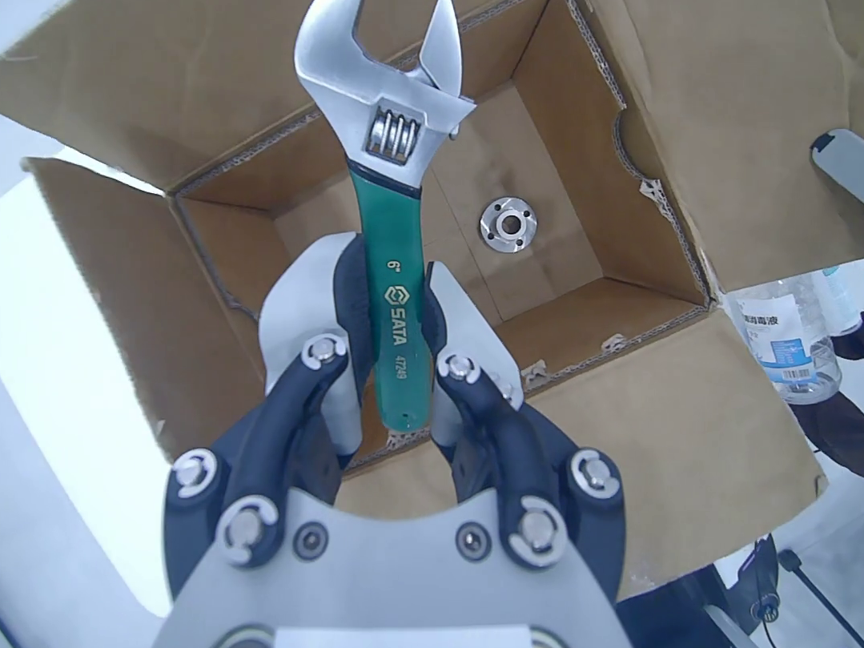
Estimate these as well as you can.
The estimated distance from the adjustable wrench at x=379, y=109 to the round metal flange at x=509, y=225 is 12.7in.
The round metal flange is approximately 2.3in in width.
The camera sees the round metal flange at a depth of 15.7in.
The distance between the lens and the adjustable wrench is 3.9in.
